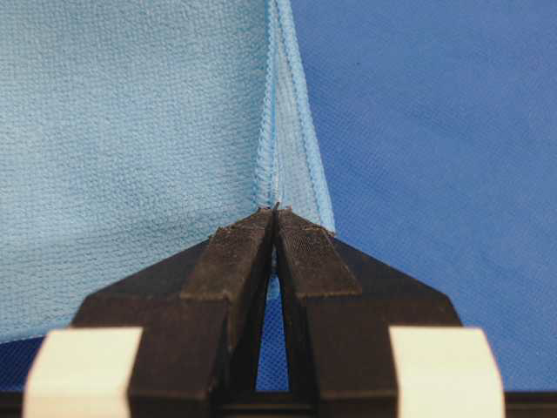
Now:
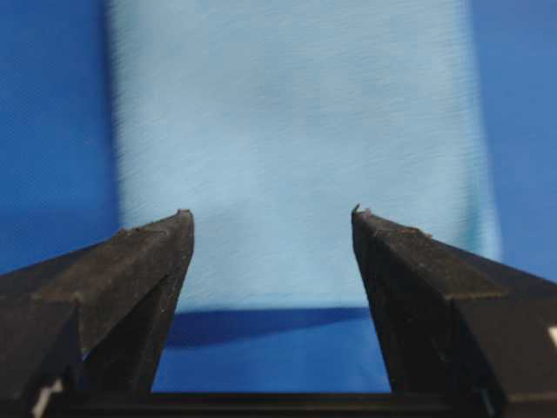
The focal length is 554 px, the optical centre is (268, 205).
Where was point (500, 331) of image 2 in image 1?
on the gripper
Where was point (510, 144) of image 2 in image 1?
[358, 99]
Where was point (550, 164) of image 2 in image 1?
[405, 116]
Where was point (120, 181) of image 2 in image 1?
out of view
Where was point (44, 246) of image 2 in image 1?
out of view
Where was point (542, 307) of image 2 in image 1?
on the gripper
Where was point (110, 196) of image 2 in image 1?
out of view
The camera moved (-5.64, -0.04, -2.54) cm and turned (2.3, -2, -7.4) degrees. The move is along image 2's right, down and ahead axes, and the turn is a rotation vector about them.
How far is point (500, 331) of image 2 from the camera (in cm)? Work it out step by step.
In image 1: it moves with the camera, so can't triangulate
Estimated depth ≈ 7.7 cm
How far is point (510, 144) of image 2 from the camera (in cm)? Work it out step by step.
In image 1: (358, 99)
Lens distortion: small
Without the rotation = (358, 99) rotated by (-2.3, 2, 7.4) degrees = (389, 135)
Disparity in x = 389 - 510 = -121 px
Pixels from centre = 389 - 268 = 121 px
Depth = (focal length × move right - pixels from centre × move ahead) / disparity = (554 × (-5.64) - 121 × (-2.54)) / (-121) = (-3124.56 - (-307.34)) / (-121) = -2817.22 / (-121) = 23.3 cm
